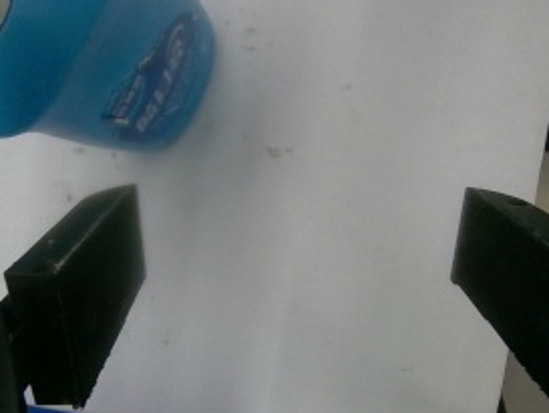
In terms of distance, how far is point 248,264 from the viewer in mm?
284

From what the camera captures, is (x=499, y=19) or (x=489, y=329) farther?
(x=489, y=329)

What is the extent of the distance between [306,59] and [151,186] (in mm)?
126

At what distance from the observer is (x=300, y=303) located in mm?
287

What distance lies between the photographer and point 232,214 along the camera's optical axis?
280mm

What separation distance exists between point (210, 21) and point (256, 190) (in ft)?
0.35

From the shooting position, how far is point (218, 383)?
0.30m

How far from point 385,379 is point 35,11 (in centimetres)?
28.1

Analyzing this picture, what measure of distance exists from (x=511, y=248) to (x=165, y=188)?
226 millimetres

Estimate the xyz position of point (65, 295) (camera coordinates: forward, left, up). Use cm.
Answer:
(6.9, 3.4, -1.4)

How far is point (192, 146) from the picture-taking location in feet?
0.90

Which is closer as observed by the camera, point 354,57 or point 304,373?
point 354,57

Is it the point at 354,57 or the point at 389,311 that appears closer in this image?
the point at 354,57

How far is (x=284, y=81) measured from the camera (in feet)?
0.88

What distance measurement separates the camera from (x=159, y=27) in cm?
17.1

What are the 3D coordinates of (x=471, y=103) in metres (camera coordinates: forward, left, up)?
(0.268, -0.119, 0.062)

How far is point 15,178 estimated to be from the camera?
0.921 feet

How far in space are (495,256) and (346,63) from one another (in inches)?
7.92

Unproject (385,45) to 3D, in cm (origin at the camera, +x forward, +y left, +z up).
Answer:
(26.4, -6.6, 9.7)

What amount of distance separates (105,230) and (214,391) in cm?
24.5

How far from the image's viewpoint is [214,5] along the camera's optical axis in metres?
0.26
